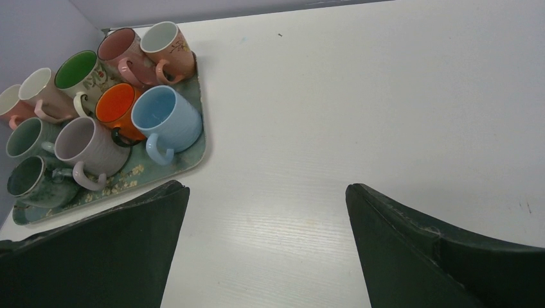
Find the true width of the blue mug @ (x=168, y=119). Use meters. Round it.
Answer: I'd say 0.09 meters.
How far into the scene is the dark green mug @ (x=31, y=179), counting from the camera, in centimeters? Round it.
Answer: Roughly 51 centimeters.
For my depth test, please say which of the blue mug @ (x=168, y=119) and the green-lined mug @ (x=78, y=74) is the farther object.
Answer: The green-lined mug, by depth.
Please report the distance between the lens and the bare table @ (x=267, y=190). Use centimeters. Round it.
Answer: The bare table @ (x=267, y=190) sits about 45 centimeters away.
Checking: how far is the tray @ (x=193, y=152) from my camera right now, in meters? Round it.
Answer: 0.52 meters or so.
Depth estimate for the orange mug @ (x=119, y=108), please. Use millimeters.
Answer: It's about 507 millimeters away.
